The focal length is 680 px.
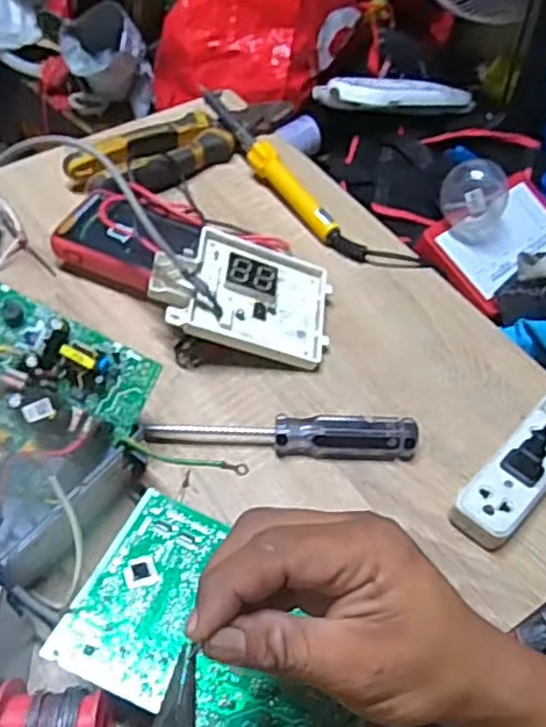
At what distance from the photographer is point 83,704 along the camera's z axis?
0.34 metres

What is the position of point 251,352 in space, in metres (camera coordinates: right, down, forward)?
(-0.015, -0.003, 0.533)

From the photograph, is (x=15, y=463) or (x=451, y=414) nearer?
(x=15, y=463)

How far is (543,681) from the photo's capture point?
0.28 metres

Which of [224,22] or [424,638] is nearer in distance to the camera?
[424,638]

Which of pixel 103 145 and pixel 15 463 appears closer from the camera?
pixel 15 463

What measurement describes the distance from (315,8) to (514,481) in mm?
967

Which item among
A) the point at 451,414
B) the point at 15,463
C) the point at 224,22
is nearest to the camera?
the point at 15,463

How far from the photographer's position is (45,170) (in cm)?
69.0

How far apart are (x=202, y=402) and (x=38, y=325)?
0.405 feet

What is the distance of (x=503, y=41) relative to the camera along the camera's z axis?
136.6 centimetres

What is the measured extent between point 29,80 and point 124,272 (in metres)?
0.96

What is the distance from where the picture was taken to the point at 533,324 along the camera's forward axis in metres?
0.94

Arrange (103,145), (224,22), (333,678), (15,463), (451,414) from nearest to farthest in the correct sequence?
(333,678)
(15,463)
(451,414)
(103,145)
(224,22)

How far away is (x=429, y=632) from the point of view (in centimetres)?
25.0

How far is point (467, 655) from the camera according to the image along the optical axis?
25.7 cm

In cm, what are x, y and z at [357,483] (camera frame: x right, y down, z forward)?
(6.1, 8.9, 47.9)

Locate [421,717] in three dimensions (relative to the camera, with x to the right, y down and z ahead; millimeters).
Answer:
(61, 145, 254)

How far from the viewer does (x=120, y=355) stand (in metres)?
0.47

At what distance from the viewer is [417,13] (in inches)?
52.14

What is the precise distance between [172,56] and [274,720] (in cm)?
107.2

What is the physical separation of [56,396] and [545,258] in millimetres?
704

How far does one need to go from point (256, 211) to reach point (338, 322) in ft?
0.49
